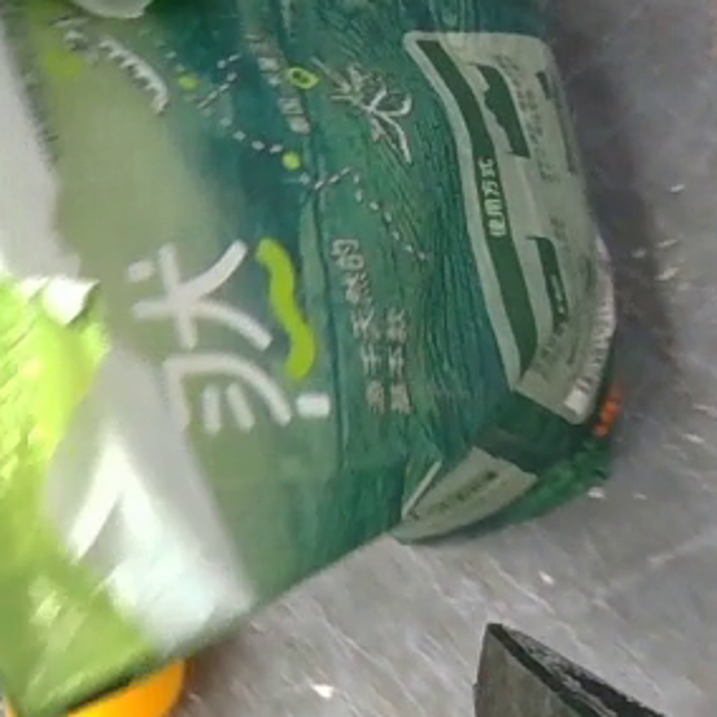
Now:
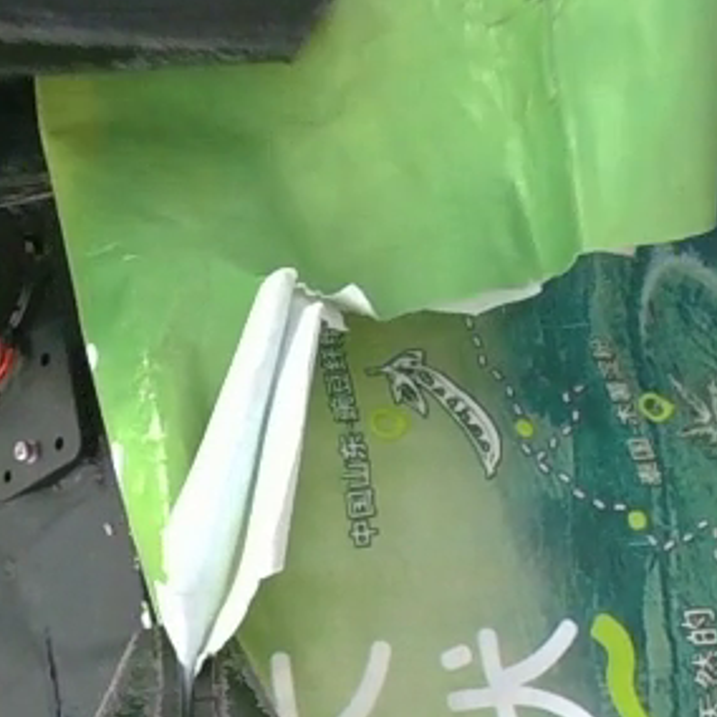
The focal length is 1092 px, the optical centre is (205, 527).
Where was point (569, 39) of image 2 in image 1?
out of view
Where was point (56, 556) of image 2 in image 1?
out of view
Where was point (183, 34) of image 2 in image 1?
out of view
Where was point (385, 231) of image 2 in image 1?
out of view
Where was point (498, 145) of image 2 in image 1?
out of view
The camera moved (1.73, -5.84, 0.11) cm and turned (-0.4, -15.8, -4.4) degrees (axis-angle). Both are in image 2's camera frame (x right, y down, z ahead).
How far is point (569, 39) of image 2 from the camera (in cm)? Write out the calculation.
Match in image 1: out of view, so can't triangulate
Estimated depth ≈ 14.2 cm
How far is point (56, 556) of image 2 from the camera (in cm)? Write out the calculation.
Match in image 1: out of view, so can't triangulate
Estimated depth ≈ 47.7 cm
